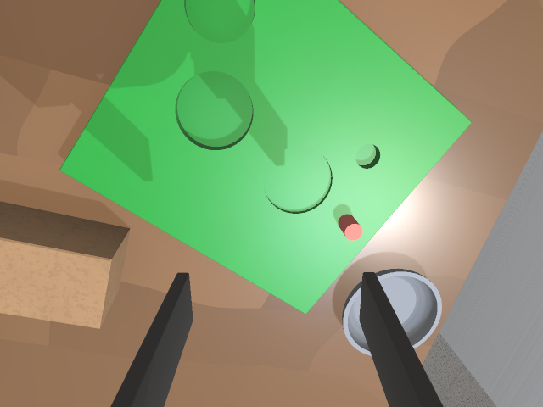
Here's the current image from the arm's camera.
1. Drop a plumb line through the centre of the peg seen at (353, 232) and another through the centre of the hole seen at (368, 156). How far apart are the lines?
~4 centimeters
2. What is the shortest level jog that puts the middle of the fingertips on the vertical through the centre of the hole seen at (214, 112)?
~7 centimeters
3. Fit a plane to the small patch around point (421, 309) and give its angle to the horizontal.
~41 degrees
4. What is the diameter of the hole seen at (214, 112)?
~4 centimeters
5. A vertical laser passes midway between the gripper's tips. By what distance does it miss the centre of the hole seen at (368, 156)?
~7 centimeters
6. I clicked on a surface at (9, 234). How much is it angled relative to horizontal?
~90 degrees
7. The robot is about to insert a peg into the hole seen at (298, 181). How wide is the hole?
~4 centimeters
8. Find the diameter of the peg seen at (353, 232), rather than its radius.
~1 centimeter
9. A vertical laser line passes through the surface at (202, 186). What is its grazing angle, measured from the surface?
~90 degrees
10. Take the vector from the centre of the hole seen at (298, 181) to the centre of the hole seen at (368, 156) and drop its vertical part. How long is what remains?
~4 centimeters
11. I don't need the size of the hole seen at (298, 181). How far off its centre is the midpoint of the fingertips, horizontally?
~3 centimeters
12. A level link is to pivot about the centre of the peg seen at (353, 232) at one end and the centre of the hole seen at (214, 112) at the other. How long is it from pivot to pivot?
~10 centimeters
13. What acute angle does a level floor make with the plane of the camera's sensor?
~21 degrees
